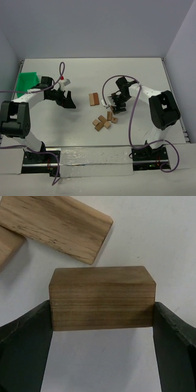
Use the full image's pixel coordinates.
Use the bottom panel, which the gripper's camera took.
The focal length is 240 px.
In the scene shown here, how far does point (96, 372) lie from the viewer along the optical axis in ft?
0.640

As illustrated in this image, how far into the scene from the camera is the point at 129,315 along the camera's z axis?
138 mm

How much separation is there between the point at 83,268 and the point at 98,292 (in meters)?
0.030

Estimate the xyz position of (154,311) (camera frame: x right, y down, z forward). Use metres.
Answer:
(0.032, 0.010, 0.135)

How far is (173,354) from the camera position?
9.7cm

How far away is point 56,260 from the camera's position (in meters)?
0.155

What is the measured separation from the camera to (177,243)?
15.3 centimetres

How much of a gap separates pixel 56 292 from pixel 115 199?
2.57 inches

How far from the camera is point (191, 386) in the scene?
0.243 ft

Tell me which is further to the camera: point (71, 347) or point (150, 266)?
point (71, 347)

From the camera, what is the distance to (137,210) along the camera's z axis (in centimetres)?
14.3

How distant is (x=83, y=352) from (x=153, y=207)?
11.6 centimetres

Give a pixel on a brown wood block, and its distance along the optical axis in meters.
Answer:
[102, 298], 0.133 meters

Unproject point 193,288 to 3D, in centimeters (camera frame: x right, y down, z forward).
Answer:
(6.8, -0.4, 16.6)

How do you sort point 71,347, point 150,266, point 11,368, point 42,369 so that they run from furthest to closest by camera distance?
point 71,347, point 150,266, point 42,369, point 11,368

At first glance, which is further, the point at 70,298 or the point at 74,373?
the point at 74,373

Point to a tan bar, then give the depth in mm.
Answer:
(53,217), 130 mm

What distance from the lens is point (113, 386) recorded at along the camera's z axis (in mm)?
202

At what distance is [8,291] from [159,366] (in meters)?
0.107
